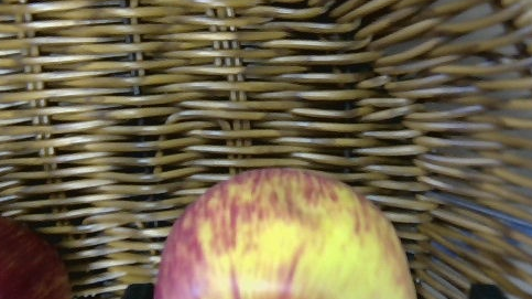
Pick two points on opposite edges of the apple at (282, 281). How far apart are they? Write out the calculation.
Physical size: about 6.2 cm
Edge pixels: (156, 281), (412, 281)
Apparent size = 412 - 156 = 256 px
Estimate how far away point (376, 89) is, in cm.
16.3
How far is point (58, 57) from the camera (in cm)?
15.9
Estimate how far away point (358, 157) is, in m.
0.170
